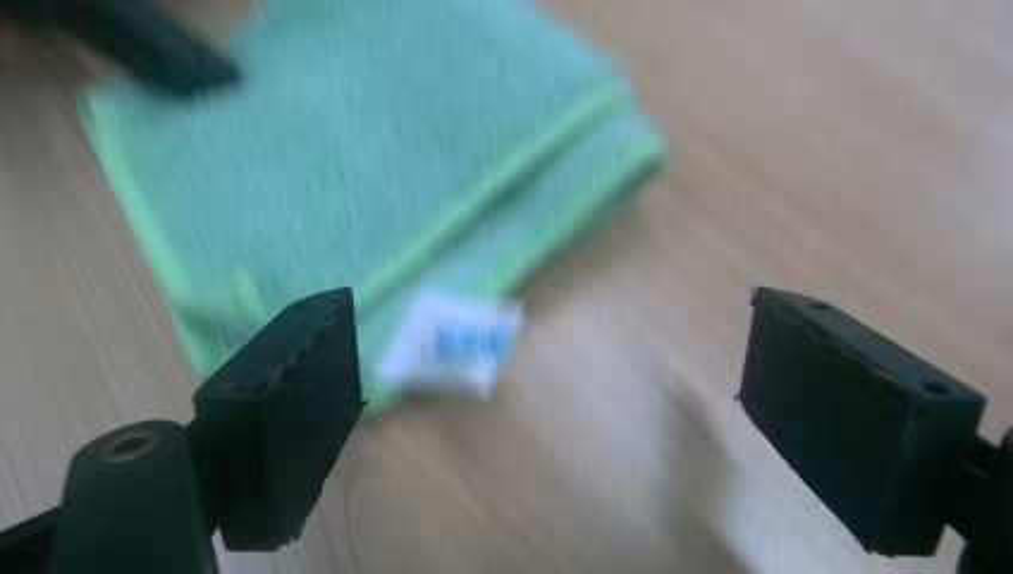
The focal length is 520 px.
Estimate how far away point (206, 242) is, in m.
0.143
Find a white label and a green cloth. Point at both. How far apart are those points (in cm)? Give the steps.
White label: at (452, 343), depth ~ 12.2 cm
Green cloth: at (359, 156), depth ~ 15.0 cm
Offset in the image plane ~ 5.9 cm
Depth offset = 15.0 - 12.2 = 2.8 cm
Distance = sqrt(offset in the image plane**2 + depth offset**2) = sqrt(5.9**2 + 2.8**2) = 6.5 cm
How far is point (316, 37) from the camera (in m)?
0.163
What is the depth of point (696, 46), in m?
0.175
